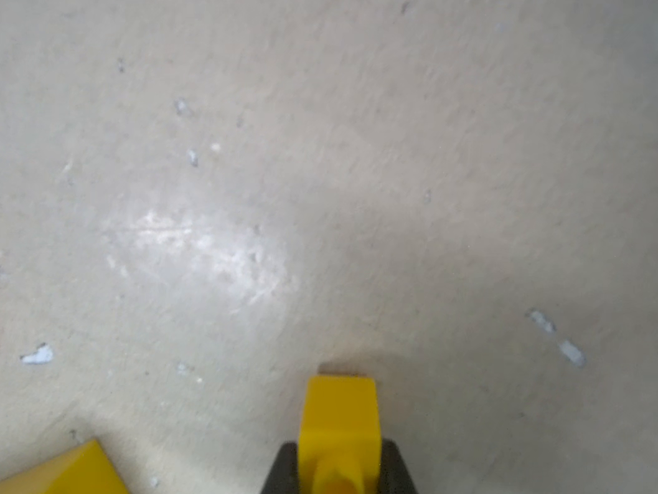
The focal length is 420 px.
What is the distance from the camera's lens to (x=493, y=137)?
85mm

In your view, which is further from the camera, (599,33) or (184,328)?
(184,328)

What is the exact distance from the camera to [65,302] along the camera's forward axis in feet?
0.355

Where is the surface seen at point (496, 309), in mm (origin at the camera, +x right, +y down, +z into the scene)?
(37, 13, 93)

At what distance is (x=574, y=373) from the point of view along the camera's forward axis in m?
0.094

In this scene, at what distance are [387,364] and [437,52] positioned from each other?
0.214 feet

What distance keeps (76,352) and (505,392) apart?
0.352 ft

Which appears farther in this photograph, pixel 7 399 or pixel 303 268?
pixel 7 399

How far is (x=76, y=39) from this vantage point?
92 mm

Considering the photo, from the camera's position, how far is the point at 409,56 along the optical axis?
8.4cm

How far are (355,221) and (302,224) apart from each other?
0.039 feet

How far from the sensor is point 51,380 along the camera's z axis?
0.115 metres

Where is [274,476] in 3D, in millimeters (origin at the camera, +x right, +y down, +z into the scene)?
(-11, 42, 84)

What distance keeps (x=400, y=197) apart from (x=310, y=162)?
0.021 m

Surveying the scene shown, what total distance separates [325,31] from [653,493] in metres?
0.123

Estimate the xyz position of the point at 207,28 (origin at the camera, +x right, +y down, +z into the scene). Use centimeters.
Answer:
(-2.5, -4.3, 8.8)

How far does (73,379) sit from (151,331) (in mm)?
27

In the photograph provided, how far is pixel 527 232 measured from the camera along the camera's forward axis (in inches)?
3.49

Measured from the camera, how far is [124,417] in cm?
11.4

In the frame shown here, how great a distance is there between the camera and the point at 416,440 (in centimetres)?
10.4
